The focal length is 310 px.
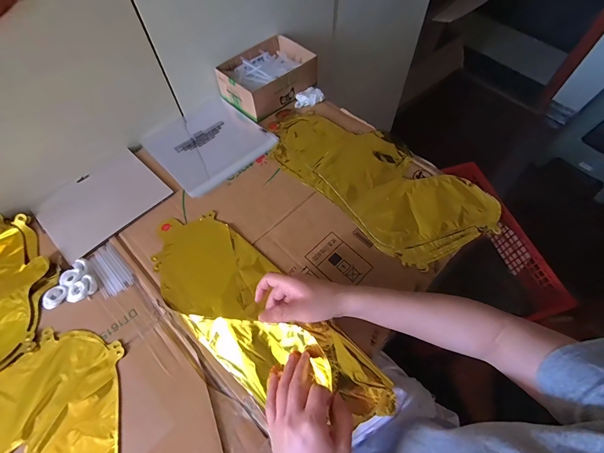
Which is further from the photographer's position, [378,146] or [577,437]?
[378,146]

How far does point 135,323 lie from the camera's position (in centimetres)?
44.9

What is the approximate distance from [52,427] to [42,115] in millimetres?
495

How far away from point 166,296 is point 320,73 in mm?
749

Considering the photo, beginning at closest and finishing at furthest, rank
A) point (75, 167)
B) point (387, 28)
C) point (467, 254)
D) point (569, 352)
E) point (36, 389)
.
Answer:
point (569, 352), point (36, 389), point (75, 167), point (467, 254), point (387, 28)

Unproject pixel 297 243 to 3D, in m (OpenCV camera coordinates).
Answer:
(-0.008, 0.028, 0.510)

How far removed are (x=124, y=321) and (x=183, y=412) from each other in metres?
0.157

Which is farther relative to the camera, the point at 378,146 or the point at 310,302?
the point at 378,146

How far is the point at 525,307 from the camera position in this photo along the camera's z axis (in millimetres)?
745

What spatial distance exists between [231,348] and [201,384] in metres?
0.066

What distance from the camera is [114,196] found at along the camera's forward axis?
57.3 cm

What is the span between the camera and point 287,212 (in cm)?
53.7

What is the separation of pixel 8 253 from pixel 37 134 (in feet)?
0.686

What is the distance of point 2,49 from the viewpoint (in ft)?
1.634

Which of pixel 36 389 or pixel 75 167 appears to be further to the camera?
pixel 75 167

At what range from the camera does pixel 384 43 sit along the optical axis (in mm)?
1188

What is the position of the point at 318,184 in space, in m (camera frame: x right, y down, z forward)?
(0.031, -0.077, 0.567)

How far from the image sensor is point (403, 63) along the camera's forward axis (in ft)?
4.032

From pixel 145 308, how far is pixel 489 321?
0.466 metres

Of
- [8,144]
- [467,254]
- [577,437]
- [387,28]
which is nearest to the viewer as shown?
[577,437]

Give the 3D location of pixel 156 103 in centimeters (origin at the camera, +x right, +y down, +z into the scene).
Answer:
(-30.3, -25.7, 65.1)

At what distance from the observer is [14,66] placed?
512 mm

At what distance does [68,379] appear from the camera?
41.1cm
